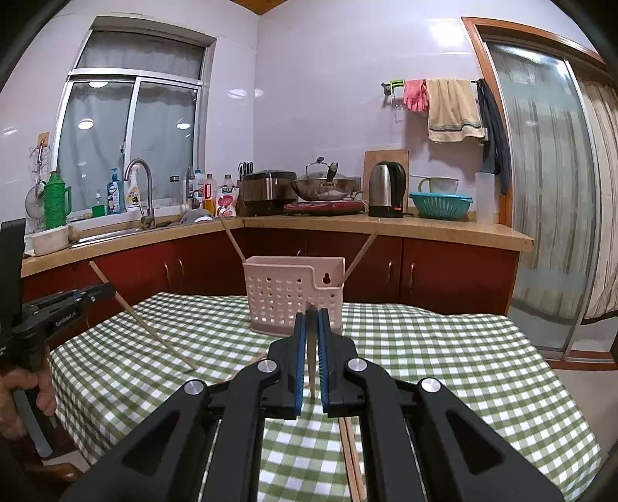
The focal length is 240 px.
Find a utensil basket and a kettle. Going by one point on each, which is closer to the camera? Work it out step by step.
Utensil basket: at (282, 285), depth: about 41.9 cm
Kettle: at (387, 180), depth: about 86.8 cm
Compare the depths: 41.9 < 86.8
Closer to the camera: utensil basket
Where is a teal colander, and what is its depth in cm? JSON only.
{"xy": [438, 206], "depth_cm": 83.6}
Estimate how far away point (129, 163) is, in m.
1.049
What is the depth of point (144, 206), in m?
1.120
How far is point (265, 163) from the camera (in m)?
1.677
